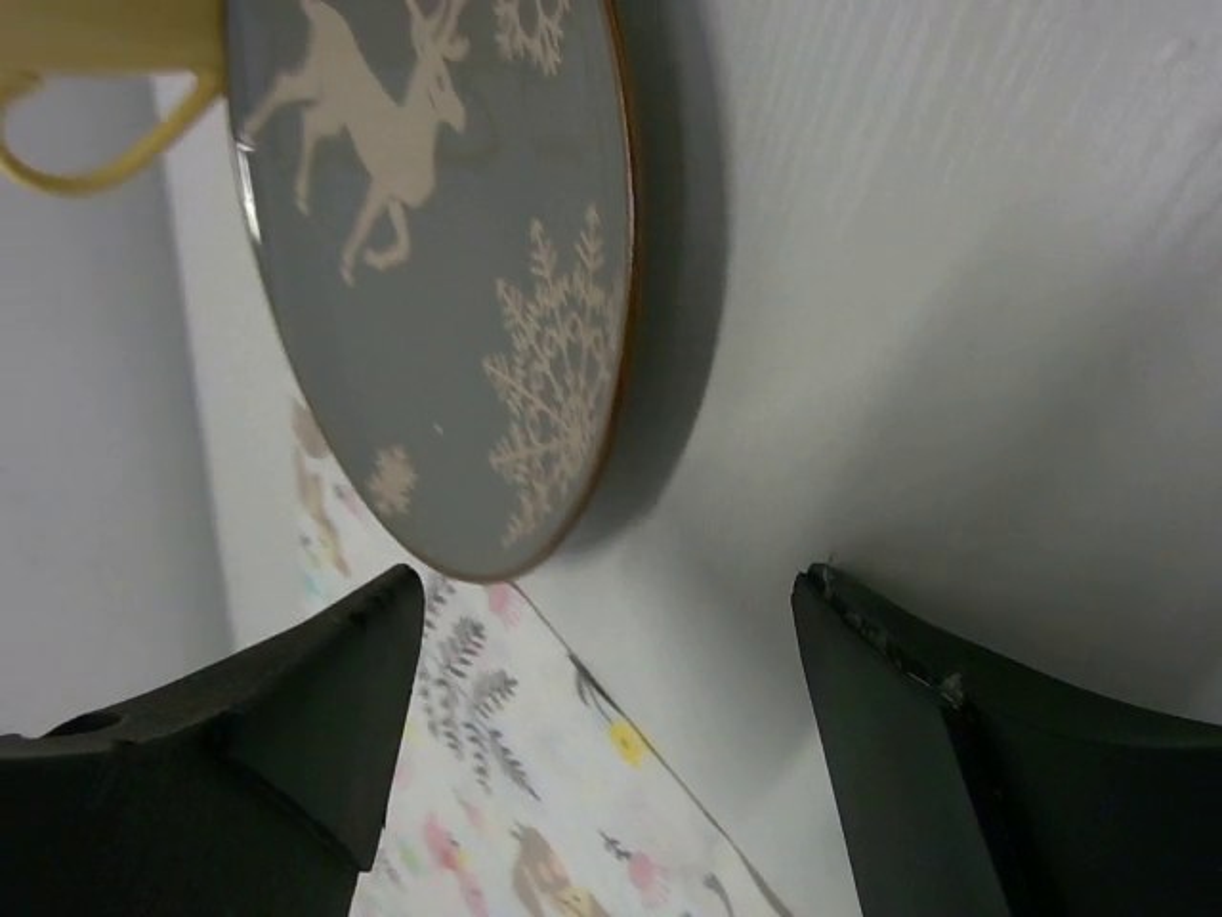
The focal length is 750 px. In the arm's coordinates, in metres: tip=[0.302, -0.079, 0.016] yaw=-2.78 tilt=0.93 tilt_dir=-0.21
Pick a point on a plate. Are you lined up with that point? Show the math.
Plate: pixel (434, 151)
Going straight down, the gripper lands at: (712, 533)
Offset right in the image ≈ -0.096 m
Offset up in the image ≈ 0.079 m
Image right, in the arm's axes = (cos(yaw), sin(yaw)) = (cos(-2.78), sin(-2.78)) = (-0.935, -0.354)
Image up, in the arm's axes = (-sin(yaw), cos(yaw)) = (0.354, -0.935)
Move = offset right * image right + offset up * image up = -0.096 * (-0.935, -0.354) + 0.079 * (0.354, -0.935) = (0.118, -0.040) m
New position = tip + move = (0.302, -0.079) + (0.118, -0.040) = (0.420, -0.119) m
Distance to move = sqrt(0.118^2 + (-0.040)^2) = 0.125 m
Lined up (within 0.02 m)? 0.125 >= 0.02, so no
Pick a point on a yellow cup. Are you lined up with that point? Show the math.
Yellow cup: pixel (48, 37)
Going straight down, the gripper lands at: (712, 533)
Offset right in the image ≈ -0.211 m
Offset up in the image ≈ 0.112 m
Image right, in the arm's axes = (cos(yaw), sin(yaw)) = (cos(-2.78), sin(-2.78)) = (-0.935, -0.354)
Image up, in the arm's axes = (-sin(yaw), cos(yaw)) = (0.354, -0.935)
Move = offset right * image right + offset up * image up = -0.211 * (-0.935, -0.354) + 0.112 * (0.354, -0.935) = (0.237, -0.030) m
New position = tip + move = (0.302, -0.079) + (0.237, -0.030) = (0.539, -0.109) m
Distance to move = sqrt(0.237^2 + (-0.030)^2) = 0.239 m
Lined up (within 0.02 m)? 0.239 >= 0.02, so no
